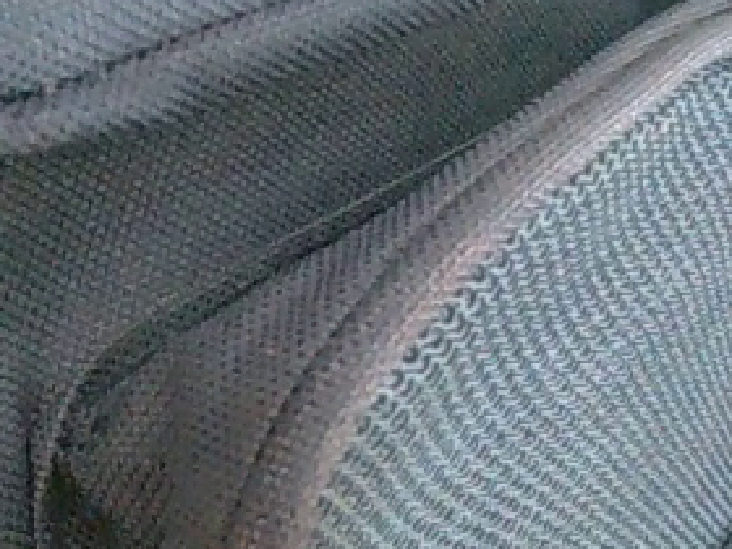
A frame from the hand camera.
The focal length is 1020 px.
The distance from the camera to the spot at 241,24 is eighty-four millimetres.
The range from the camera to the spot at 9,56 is seventy millimetres.
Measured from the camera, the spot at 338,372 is seventy-nine millimetres away.
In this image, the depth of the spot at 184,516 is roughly eighty millimetres.
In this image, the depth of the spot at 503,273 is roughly ninety-two millimetres.
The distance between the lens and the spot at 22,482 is eighty-six millimetres.
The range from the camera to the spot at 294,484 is seventy-four millimetres.
